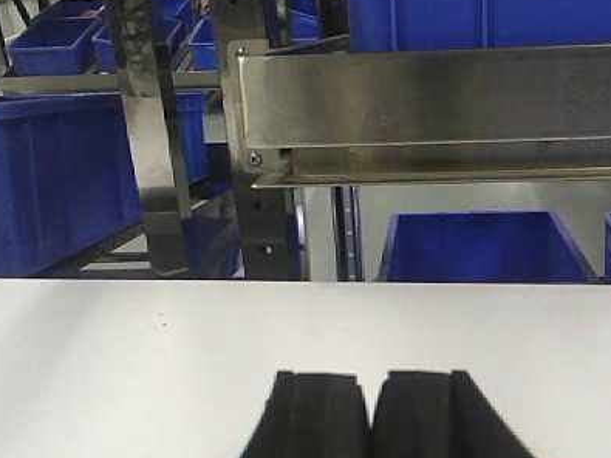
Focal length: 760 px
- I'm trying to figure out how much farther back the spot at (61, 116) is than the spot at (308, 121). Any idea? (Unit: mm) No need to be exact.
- It's 255 mm deeper.
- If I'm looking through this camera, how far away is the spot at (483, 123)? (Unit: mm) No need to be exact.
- 554 mm or so.
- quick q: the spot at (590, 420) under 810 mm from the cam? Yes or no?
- yes
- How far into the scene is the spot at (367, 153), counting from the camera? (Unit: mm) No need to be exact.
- Depth: 603 mm.
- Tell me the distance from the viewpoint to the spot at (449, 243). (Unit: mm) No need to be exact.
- About 1506 mm.
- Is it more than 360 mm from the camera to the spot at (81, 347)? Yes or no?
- yes
